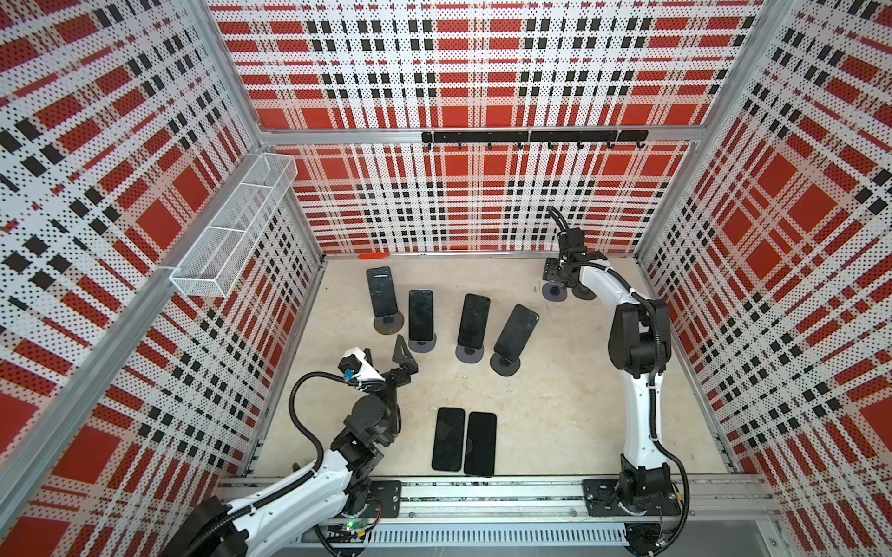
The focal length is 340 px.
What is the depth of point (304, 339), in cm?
102.7
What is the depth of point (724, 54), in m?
0.787
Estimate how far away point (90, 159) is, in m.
0.519
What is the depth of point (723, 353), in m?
0.888
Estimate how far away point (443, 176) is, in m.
1.038
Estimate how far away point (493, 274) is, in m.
1.182
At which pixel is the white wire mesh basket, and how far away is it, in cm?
(207, 265), 69.5 cm
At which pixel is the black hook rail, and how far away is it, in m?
(458, 138), 0.890 m
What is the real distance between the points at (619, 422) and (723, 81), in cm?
87.8
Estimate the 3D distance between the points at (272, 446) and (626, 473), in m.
0.814
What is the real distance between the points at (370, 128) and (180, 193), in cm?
45.7
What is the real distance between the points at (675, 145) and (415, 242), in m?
0.869
